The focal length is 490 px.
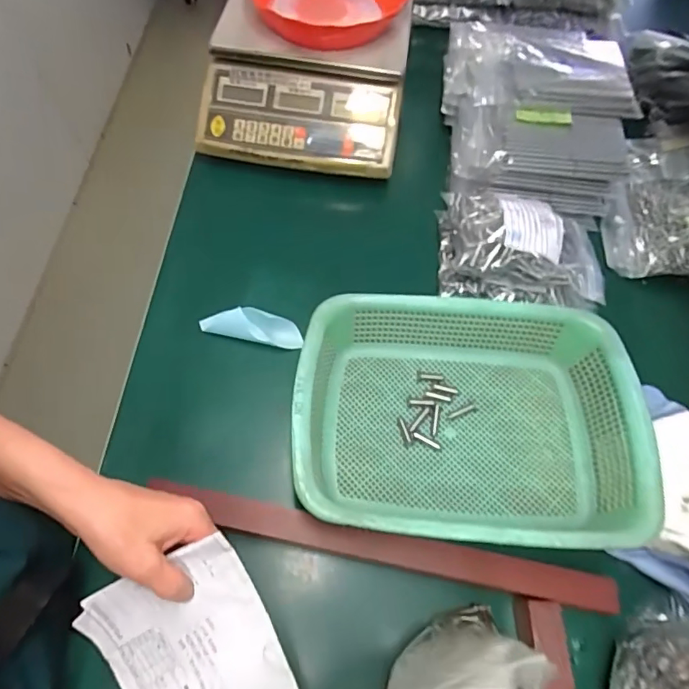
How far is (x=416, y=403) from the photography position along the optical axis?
20.43 inches

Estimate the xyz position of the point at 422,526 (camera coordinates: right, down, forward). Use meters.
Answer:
(0.060, 0.140, 0.388)

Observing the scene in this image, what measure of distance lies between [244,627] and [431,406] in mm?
264

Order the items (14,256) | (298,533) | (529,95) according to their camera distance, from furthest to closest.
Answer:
(14,256) → (529,95) → (298,533)

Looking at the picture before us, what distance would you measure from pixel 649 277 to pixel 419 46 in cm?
58.3

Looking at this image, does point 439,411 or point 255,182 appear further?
point 255,182

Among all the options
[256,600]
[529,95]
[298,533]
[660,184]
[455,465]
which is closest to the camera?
[256,600]

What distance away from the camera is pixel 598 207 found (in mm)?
606

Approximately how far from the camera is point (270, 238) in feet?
2.268

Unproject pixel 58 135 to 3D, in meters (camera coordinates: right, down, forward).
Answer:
(-0.986, -0.721, 1.624)

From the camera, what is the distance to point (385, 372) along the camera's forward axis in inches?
20.97

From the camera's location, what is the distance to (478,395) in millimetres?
523

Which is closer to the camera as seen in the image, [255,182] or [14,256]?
[255,182]

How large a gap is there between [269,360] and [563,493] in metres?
0.316

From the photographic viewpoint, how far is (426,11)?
0.796 metres

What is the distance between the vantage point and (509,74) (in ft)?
1.915

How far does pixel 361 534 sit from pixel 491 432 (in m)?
0.172

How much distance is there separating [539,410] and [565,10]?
2.209 ft

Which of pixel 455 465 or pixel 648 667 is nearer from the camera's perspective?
pixel 648 667

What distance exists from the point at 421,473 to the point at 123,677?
0.286m

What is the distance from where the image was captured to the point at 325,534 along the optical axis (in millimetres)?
426

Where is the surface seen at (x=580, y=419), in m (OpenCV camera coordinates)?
(0.237, 0.075, 0.507)

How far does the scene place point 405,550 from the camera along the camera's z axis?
42.7 centimetres
